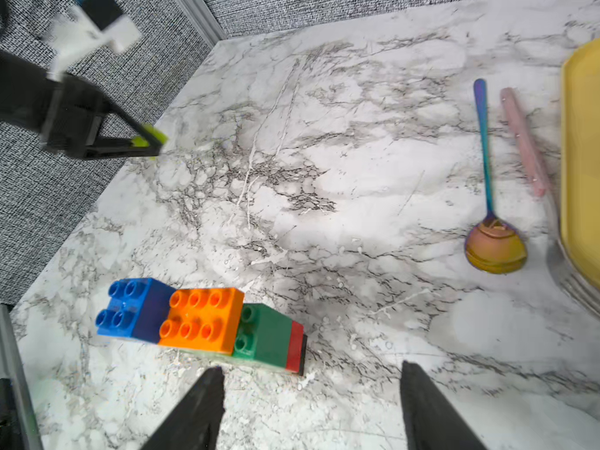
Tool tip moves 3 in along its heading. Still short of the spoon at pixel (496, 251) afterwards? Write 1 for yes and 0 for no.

1

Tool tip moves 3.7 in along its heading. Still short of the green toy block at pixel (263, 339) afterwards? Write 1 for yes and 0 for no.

0

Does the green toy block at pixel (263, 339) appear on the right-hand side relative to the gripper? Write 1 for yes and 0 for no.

0

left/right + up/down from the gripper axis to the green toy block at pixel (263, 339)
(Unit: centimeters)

left 3.0, down 5.8

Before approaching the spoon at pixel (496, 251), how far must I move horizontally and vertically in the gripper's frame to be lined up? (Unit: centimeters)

right 13.4, down 2.7

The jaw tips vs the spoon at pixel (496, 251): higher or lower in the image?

lower

